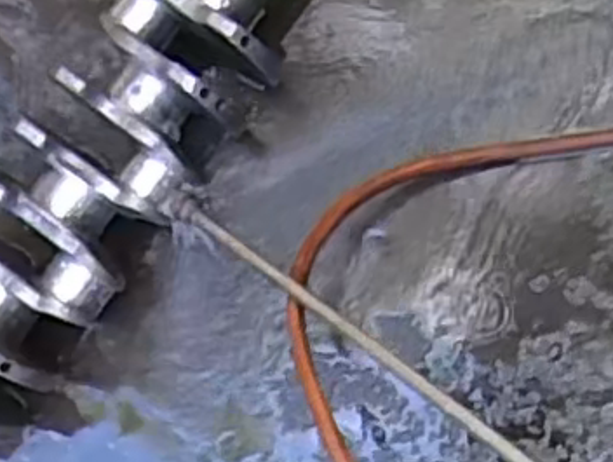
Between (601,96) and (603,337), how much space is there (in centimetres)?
20.4

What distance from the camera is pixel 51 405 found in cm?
93.5

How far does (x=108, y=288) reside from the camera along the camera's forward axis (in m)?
0.871

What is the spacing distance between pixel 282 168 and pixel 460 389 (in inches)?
9.78

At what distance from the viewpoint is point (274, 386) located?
913 millimetres

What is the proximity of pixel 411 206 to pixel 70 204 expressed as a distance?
0.946 feet

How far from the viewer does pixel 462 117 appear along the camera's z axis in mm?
921

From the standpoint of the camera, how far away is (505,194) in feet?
2.960

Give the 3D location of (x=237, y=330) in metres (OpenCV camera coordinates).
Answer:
(-0.059, 0.086, 0.919)

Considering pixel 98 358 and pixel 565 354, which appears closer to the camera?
pixel 565 354

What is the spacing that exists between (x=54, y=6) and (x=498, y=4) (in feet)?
1.352

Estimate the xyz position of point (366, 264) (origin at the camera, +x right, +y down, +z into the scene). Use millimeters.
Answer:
(52, 29, 923)

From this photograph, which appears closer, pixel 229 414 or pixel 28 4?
pixel 229 414

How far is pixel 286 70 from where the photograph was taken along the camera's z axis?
0.967 metres

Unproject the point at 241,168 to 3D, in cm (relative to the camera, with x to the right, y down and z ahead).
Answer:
(-5.8, -5.6, 95.0)

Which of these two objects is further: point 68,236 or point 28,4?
point 28,4

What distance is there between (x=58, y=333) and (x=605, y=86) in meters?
0.519

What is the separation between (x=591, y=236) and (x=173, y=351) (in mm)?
372

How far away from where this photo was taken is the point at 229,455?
0.910 metres

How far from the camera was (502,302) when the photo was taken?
898mm

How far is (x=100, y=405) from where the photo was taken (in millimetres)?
932
